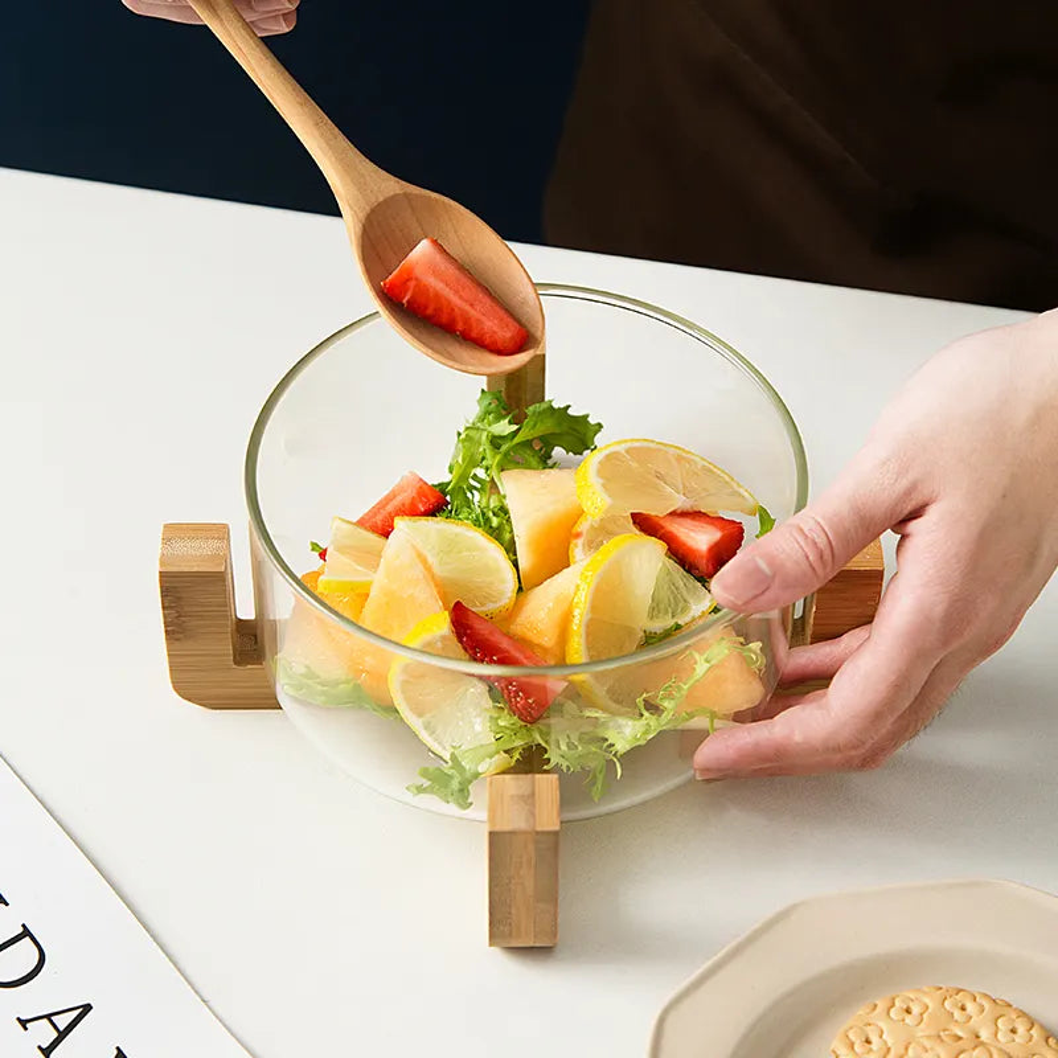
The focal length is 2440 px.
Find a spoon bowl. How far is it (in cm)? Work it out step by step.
Position in the image: (470, 253)
Opposite edges: (374, 205), (533, 356)
Apparent size = √((533 - 374)² + (356 - 205)²) = 219 px
Real size ≈ 7.0 cm
Depth = focal length × real size / apparent size = 2440 × 7.0 / 219 = 78.0 cm
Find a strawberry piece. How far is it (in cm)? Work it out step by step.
Position in the image: (452, 299)
Opposite edges: (400, 263), (521, 347)
Apparent size = √((521 - 400)² + (347 - 263)²) = 147 px
Real size ≈ 4.6 cm
Depth = focal length × real size / apparent size = 2440 × 4.6 / 147 = 76.4 cm
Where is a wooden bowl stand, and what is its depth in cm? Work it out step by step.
Position in the image: (513, 798)
Opposite edges: (169, 655), (862, 623)
Apparent size = √((862 - 169)² + (655 - 623)²) = 694 px
Real size ≈ 21.4 cm
Depth = focal length × real size / apparent size = 2440 × 21.4 / 694 = 75.2 cm
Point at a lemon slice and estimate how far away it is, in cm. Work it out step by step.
Position in the image: (656, 482)
Opposite edges: (577, 474), (751, 495)
Apparent size = √((751 - 577)² + (495 - 474)²) = 175 px
Real size ≈ 5.6 cm
Depth = focal length × real size / apparent size = 2440 × 5.6 / 175 = 78.1 cm
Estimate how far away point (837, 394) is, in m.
0.895
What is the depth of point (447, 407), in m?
0.846
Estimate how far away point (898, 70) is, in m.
0.959
